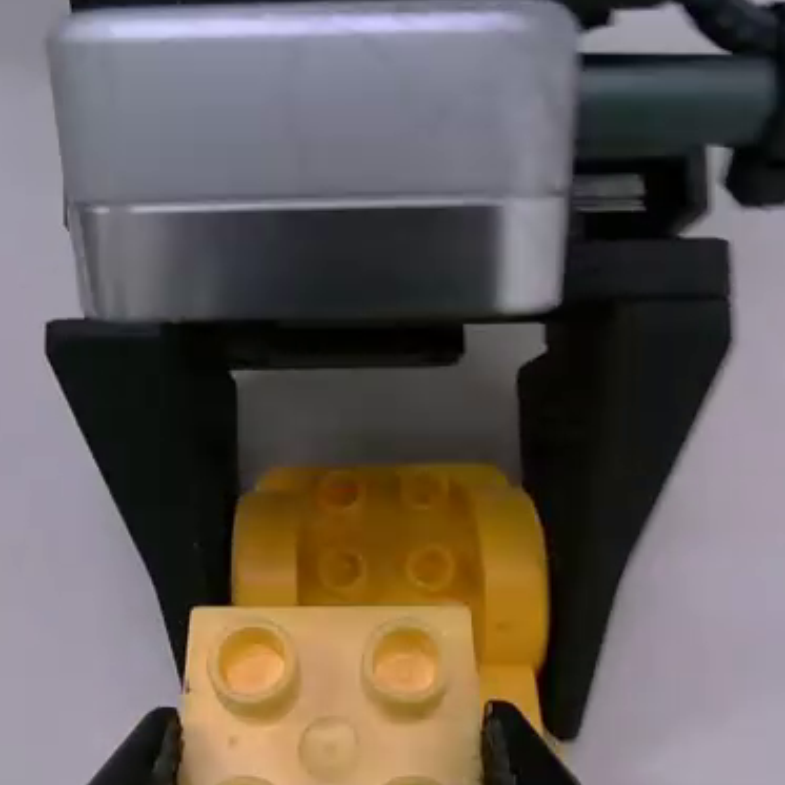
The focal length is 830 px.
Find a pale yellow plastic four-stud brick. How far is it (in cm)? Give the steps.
Location: (419, 535)
Endpoints: (254, 489), (548, 611)
Apparent size = √((548 − 254)² + (611 − 489)²) = 318 px
True size ≈ 5.7 cm
Distance = focal length × true size / apparent size = 830 × 5.7 / 318 = 14.9 cm
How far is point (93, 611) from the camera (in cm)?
17.5
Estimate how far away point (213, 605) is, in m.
0.14
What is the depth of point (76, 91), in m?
0.08
